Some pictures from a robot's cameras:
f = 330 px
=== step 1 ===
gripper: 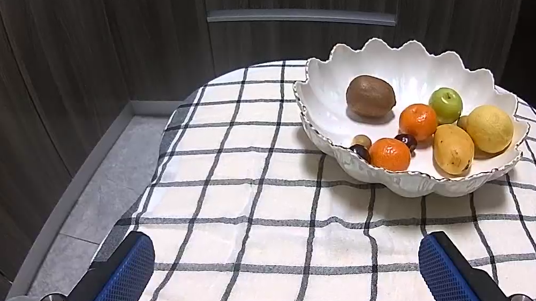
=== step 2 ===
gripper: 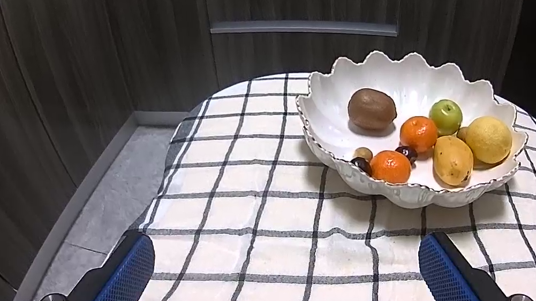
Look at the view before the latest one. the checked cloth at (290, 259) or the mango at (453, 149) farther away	the mango
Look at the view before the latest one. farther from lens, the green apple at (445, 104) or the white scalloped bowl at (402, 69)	the white scalloped bowl
